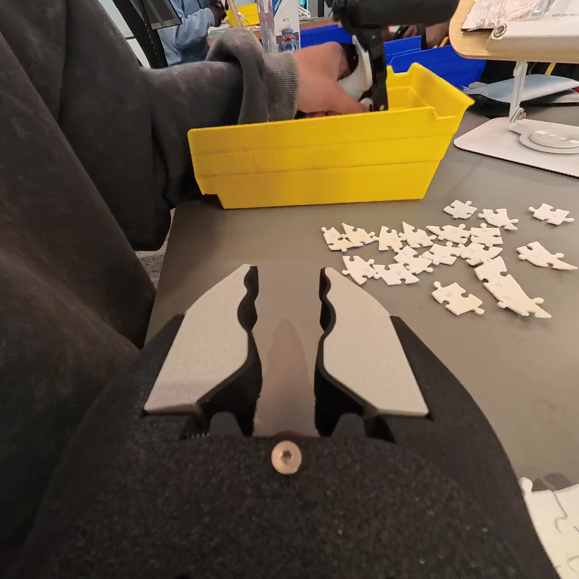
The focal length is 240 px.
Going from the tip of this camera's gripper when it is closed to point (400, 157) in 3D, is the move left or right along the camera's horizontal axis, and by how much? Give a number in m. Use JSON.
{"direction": "right", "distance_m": 0.122}

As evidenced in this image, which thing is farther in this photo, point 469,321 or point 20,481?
point 469,321

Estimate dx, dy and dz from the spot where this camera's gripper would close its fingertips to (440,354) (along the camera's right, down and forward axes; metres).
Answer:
(0.112, 0.059, 0.037)

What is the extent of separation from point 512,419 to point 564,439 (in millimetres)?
25

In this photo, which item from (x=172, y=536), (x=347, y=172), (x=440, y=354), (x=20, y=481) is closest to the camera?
(x=172, y=536)

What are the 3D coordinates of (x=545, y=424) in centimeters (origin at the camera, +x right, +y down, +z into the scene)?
(15.4, 8.1, 14.6)

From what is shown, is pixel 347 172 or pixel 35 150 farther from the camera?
pixel 347 172

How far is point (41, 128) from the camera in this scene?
6.12 inches

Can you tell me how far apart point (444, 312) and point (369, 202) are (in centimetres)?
17.9

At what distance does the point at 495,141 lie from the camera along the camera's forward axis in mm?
386

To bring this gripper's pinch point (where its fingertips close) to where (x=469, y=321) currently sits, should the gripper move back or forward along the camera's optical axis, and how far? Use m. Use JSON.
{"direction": "forward", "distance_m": 0.052}

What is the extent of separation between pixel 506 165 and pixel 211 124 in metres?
0.402

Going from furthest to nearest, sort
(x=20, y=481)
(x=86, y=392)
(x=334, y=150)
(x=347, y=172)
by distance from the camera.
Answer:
1. (x=347, y=172)
2. (x=334, y=150)
3. (x=86, y=392)
4. (x=20, y=481)

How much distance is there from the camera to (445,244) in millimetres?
251

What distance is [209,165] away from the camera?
0.286 metres

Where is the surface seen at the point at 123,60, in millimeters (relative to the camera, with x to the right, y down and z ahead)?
(-152, -211, 223)

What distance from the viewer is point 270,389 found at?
17.6 cm

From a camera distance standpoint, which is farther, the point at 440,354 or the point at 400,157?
the point at 400,157

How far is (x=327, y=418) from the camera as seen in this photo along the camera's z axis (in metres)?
0.160

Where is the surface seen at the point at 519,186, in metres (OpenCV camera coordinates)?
(0.290, -0.130, 0.307)

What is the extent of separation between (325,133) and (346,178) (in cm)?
5.9

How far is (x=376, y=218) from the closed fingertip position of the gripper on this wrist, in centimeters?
20.0

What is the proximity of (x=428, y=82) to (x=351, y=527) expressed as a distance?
432 millimetres

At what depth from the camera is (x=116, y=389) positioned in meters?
0.065

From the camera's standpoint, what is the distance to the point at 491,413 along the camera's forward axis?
6.03 inches

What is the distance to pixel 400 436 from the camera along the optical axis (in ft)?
0.185

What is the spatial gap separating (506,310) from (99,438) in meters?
0.264
